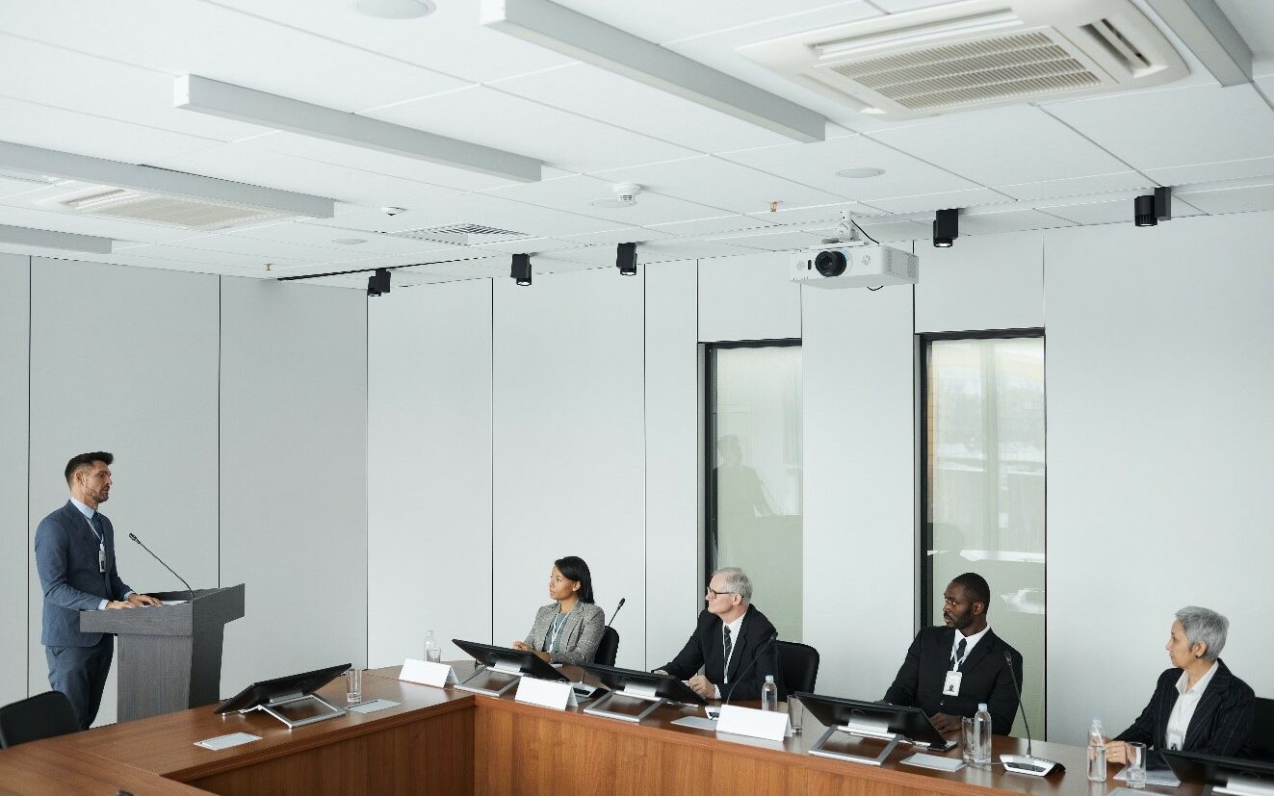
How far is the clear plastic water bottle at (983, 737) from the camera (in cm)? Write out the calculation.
Edge pixels: (982, 703), (982, 765)
Actual size ≈ 21.7 cm
Size in pixels = 765 - 703 = 62 px
Focal length ≈ 1160 px
Depth = focal length × actual size / size in pixels = 1160 × 21.7 / 62 = 406.0 cm
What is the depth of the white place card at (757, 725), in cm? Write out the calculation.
Edge pixels: (717, 717), (788, 728)
Actual size ≈ 27.7 cm
Size in pixels = √((788 - 717)² + (728 - 717)²) = 72 px
Depth = focal length × actual size / size in pixels = 1160 × 27.7 / 72 = 446.3 cm
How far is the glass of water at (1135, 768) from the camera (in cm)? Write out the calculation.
Edge pixels: (1135, 744), (1135, 788)
Actual size ≈ 14.4 cm
Size in pixels = 788 - 744 = 44 px
Depth = focal length × actual size / size in pixels = 1160 × 14.4 / 44 = 379.6 cm
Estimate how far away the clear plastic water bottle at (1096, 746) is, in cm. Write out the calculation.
Edge pixels: (1097, 718), (1097, 782)
Actual size ≈ 21.1 cm
Size in pixels = 782 - 718 = 64 px
Depth = focal length × actual size / size in pixels = 1160 × 21.1 / 64 = 382.4 cm
